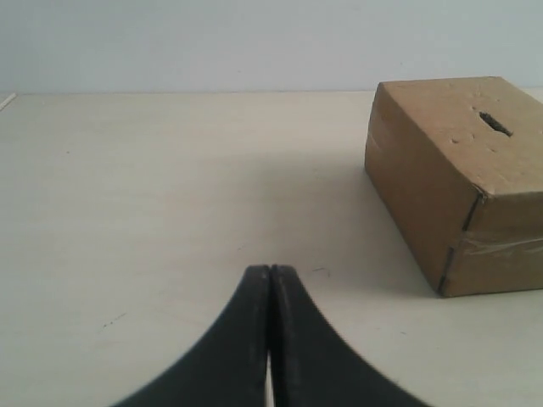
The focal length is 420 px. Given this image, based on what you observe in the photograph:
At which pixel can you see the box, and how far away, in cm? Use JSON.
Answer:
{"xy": [441, 162], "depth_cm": 32.2}

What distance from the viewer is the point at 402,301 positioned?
333mm

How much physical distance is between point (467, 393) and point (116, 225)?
32.2cm

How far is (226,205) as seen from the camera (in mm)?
434

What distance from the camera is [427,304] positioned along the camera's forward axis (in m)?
0.330

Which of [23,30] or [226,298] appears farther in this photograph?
[23,30]

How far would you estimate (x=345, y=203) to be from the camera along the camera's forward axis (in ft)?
1.435

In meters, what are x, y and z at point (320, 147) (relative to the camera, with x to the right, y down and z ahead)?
(0.064, -0.047, 0.531)

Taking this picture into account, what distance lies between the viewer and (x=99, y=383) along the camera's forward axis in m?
0.279

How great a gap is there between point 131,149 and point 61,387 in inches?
12.16

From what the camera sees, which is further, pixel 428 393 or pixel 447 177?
pixel 447 177

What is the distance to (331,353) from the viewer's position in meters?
0.075

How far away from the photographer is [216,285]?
34.6cm

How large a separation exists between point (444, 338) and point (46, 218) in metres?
0.373

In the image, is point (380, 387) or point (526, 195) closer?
point (380, 387)

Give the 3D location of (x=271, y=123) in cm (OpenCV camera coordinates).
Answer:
(0.2, -8.7, 58.8)

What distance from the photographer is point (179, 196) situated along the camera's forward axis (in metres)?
0.447

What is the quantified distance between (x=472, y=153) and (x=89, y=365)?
31.2cm
